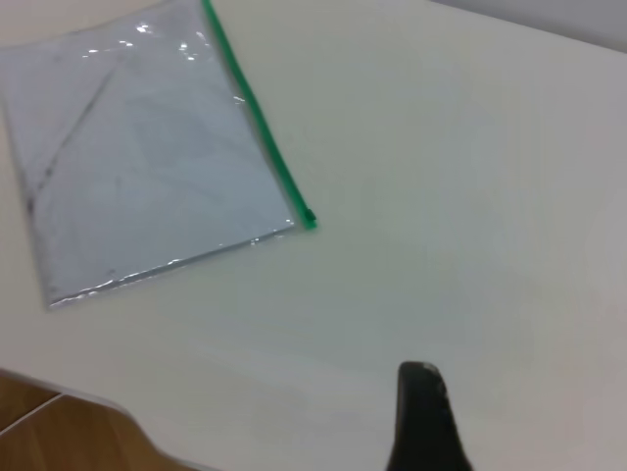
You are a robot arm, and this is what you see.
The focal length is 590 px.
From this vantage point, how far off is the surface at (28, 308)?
47.9 cm

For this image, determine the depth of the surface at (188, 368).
46.7 cm

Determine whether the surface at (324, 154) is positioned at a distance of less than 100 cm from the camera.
yes

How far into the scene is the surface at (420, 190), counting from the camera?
58.7 cm

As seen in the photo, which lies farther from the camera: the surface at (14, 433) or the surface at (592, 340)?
the surface at (14, 433)

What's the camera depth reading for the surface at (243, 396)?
46.0 cm

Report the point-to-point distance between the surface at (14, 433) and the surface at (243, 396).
78.6 cm

